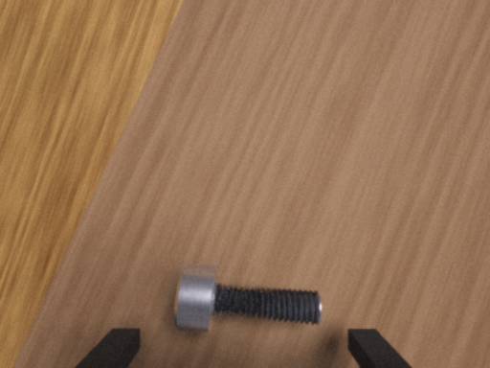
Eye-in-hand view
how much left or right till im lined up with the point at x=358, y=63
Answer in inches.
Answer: Right: 2.5 in.
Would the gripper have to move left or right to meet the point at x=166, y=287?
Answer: Left.
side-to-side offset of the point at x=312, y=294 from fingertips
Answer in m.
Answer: Right: 0.032 m.
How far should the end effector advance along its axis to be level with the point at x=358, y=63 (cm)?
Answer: 3.1 cm.
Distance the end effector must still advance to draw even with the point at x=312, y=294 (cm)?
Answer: 0.7 cm.
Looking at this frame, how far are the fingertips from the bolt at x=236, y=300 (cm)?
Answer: 1.6 cm.
